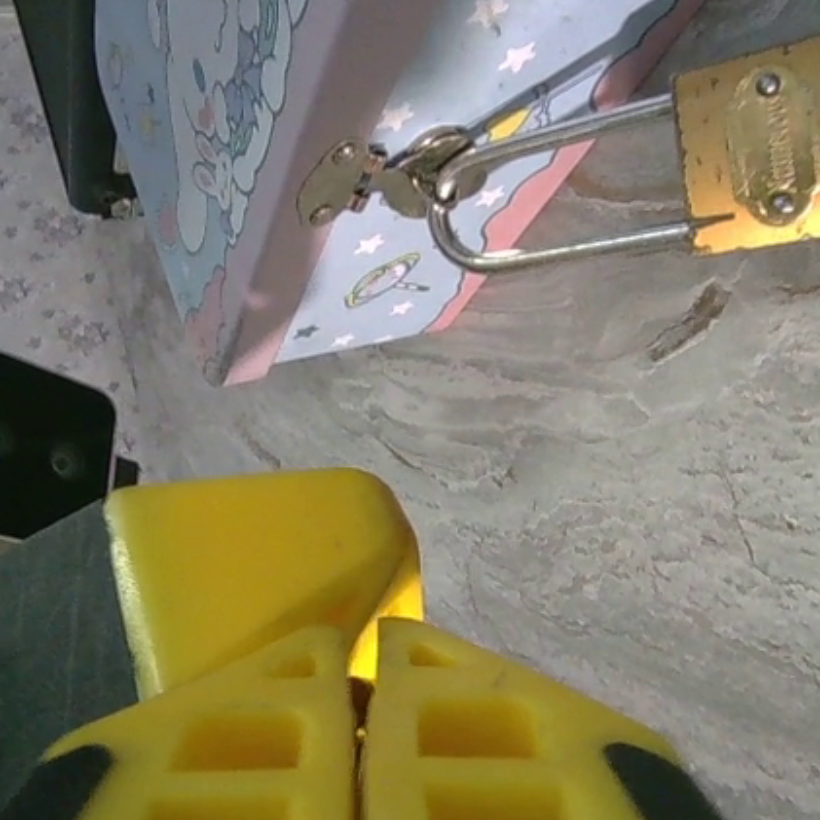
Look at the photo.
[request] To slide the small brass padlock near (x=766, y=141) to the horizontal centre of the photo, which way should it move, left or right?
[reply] left
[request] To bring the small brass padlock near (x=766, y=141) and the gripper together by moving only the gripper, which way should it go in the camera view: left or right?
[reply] right
